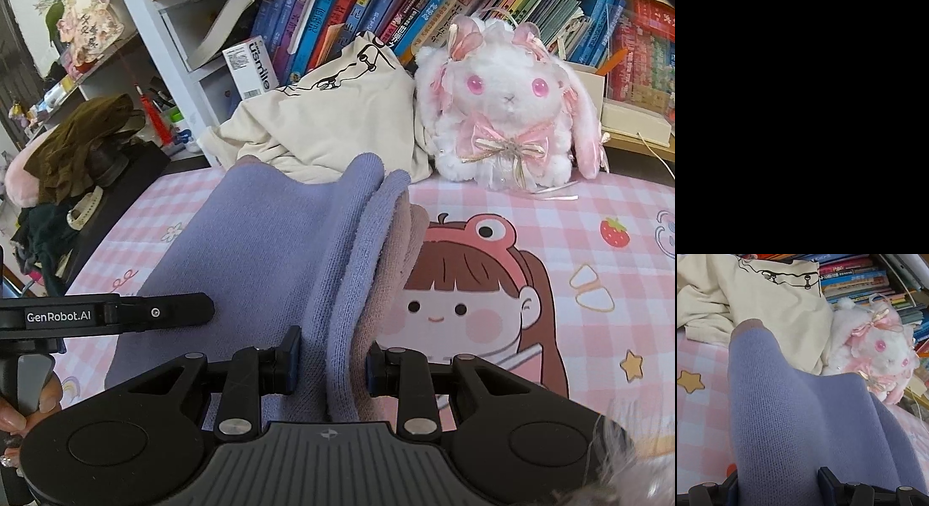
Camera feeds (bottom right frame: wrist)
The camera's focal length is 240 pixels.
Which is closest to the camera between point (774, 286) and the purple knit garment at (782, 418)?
The purple knit garment at (782, 418).
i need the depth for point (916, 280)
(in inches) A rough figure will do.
15 inches.
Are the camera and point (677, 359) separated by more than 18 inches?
No.
